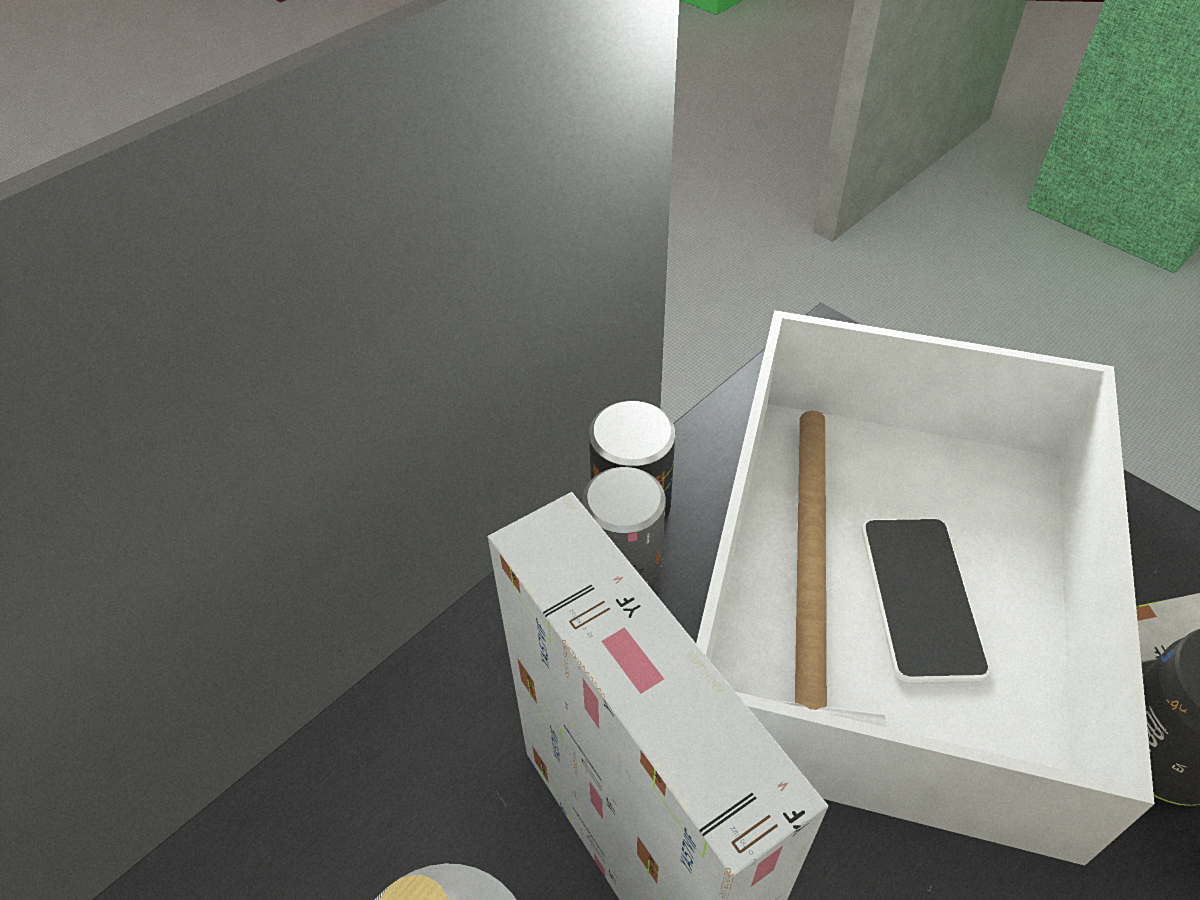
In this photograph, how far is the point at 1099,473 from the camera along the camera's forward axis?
0.813 meters

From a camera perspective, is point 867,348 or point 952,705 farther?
point 867,348

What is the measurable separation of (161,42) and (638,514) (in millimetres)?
3010

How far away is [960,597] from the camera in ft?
2.737

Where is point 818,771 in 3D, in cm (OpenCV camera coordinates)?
(15.8, 23.2, 70.3)

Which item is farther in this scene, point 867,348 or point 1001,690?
point 867,348

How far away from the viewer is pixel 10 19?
3.179 metres

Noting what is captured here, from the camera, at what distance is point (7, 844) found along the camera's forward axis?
0.952 meters

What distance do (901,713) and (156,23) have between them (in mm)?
3306

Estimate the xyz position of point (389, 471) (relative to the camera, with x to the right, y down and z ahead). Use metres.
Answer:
(-0.234, 0.024, 1.081)

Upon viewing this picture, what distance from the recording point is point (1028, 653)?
0.808 m

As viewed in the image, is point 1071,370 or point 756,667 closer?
point 756,667

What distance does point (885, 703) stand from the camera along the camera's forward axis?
30.76 inches

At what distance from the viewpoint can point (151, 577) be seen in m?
0.903

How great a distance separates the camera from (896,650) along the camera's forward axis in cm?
80.3

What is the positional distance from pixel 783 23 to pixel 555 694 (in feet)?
9.769

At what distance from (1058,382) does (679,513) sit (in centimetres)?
36.1
